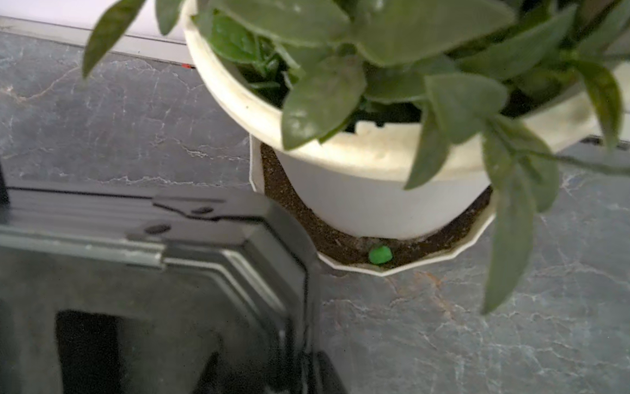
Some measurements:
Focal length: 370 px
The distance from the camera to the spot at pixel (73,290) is 77 mm.
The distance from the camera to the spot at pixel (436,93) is 72 mm.
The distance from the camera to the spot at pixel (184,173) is 271 mm.
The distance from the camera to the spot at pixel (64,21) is 347 mm.
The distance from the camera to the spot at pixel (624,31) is 96 mm.
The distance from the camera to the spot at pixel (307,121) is 78 mm.
